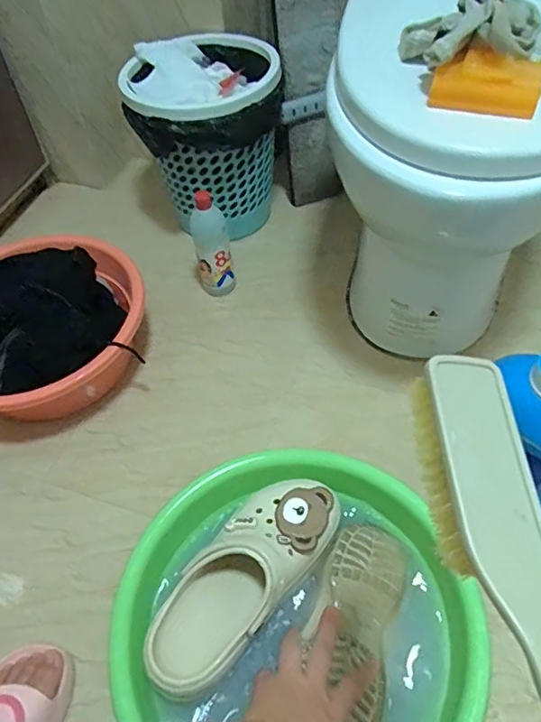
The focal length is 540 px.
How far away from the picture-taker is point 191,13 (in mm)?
959

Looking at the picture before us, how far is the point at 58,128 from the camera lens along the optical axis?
3.615ft

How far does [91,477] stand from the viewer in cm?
80.6

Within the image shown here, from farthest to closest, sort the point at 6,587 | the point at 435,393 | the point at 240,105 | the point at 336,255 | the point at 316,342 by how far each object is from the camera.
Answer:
the point at 336,255 > the point at 316,342 > the point at 240,105 > the point at 6,587 > the point at 435,393

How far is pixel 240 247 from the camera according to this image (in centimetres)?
104.6

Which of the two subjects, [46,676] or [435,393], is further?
[46,676]

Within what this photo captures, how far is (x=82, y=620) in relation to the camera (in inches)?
27.53

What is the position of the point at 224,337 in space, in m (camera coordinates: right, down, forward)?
(-0.078, -0.040, 0.931)

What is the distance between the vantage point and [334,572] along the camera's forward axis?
1.939 ft

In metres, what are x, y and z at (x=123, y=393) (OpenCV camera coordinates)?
(-0.233, 0.051, 0.860)

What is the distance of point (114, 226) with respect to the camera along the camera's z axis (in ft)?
3.629

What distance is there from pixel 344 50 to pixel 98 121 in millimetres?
700

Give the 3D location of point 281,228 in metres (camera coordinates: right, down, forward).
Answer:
(0.022, -0.262, 1.074)

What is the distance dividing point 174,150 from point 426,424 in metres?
0.777

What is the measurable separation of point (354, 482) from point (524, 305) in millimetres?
490

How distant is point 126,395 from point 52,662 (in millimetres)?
378

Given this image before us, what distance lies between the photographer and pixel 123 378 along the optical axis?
0.859 meters

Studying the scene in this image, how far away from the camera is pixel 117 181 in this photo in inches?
45.43

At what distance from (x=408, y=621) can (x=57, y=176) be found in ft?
3.538

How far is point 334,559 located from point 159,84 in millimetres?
770

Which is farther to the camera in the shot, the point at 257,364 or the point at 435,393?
the point at 257,364

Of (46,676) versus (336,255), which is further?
(336,255)

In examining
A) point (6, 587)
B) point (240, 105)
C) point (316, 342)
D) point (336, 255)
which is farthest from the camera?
point (336, 255)
